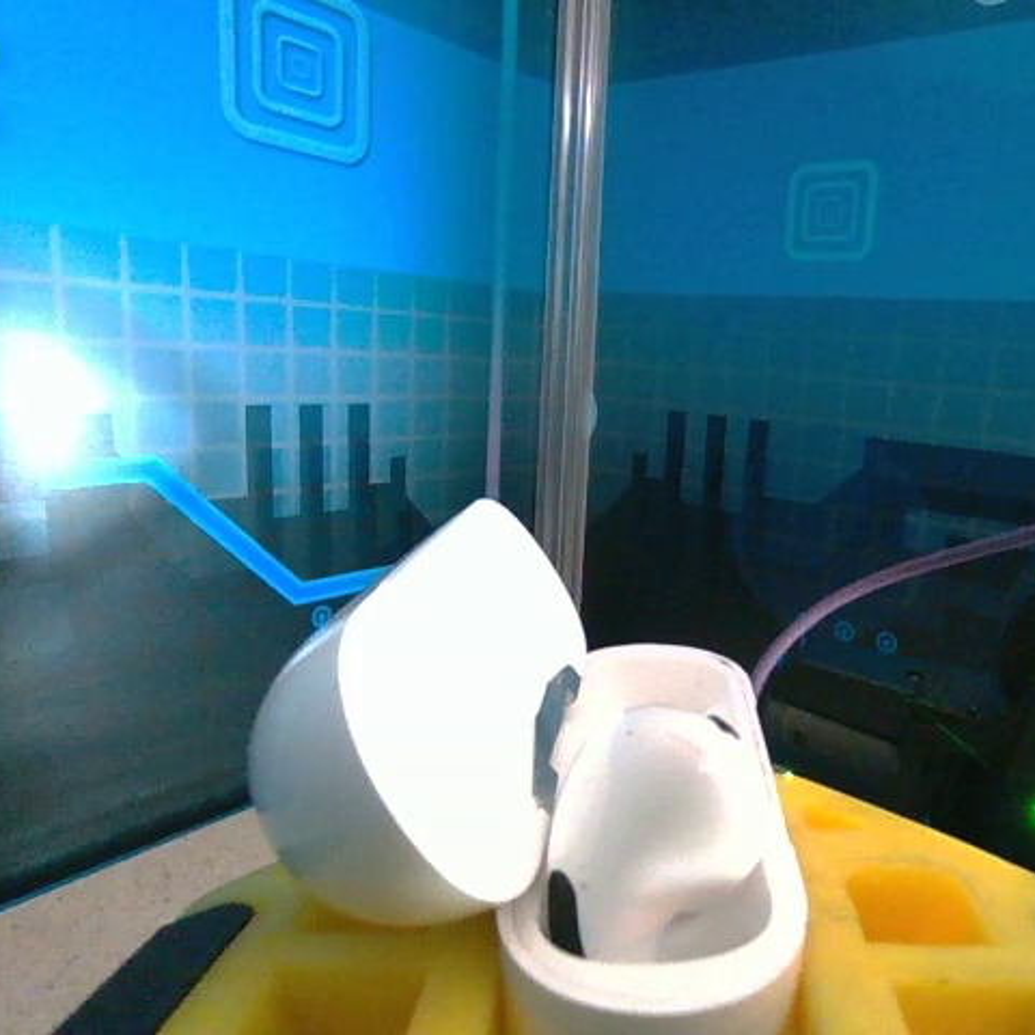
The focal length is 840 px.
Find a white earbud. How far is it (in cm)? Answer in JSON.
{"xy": [660, 818], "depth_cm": 6.8}
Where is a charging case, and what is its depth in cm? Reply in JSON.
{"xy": [419, 734], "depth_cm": 6.3}
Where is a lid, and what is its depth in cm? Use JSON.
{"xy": [458, 645], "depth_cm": 7.3}
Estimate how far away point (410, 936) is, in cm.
6.7
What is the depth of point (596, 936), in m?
0.063
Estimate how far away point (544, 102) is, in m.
0.784
